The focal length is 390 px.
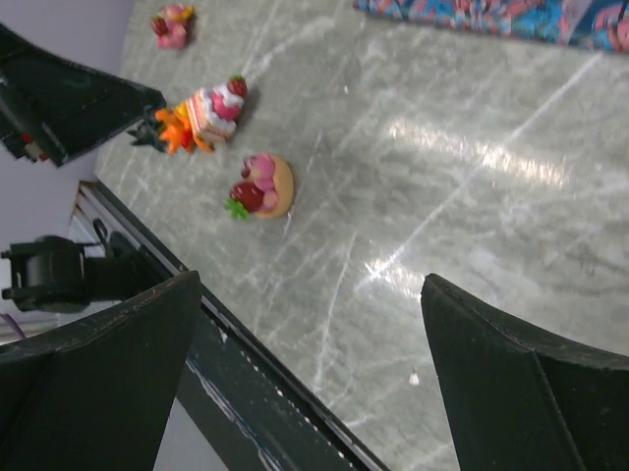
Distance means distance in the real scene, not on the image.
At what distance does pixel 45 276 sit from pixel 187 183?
0.629 feet

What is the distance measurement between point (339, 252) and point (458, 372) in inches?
8.93

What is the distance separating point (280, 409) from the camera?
14.32 inches

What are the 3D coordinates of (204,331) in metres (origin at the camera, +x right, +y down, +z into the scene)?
(-0.136, 0.113, 0.447)

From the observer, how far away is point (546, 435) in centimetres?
6.6

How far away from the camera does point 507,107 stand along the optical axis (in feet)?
0.82

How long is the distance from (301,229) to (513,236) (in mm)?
184

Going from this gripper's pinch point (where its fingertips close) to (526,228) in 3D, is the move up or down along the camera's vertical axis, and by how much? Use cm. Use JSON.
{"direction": "up", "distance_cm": 2.2}

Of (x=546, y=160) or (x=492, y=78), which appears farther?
(x=492, y=78)

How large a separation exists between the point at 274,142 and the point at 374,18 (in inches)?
5.76

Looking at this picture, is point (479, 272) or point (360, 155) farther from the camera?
point (360, 155)

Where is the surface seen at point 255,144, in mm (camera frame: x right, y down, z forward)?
(-72, -95, 412)

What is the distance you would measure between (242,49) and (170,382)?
16.15 inches

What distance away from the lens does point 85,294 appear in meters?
0.48

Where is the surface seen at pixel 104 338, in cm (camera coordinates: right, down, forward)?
(-4.9, 2.3, 8.6)

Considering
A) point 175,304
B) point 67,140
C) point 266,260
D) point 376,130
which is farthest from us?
point 266,260

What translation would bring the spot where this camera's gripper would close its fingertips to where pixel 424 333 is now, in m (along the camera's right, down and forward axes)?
(0.079, 0.054, 0.130)

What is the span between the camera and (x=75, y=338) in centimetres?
8.3

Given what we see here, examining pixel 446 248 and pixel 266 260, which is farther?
pixel 266 260

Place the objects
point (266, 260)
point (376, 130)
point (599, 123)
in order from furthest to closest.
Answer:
point (266, 260)
point (376, 130)
point (599, 123)

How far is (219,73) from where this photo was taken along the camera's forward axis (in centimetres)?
46.3

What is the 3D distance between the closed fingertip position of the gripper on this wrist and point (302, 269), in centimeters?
21.0

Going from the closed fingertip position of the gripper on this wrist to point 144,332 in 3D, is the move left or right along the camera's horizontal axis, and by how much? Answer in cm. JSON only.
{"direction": "left", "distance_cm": 4.3}

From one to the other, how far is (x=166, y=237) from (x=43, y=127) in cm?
30.7

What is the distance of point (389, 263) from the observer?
0.30 metres

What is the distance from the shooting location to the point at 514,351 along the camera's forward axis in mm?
76

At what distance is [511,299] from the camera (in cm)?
24.3
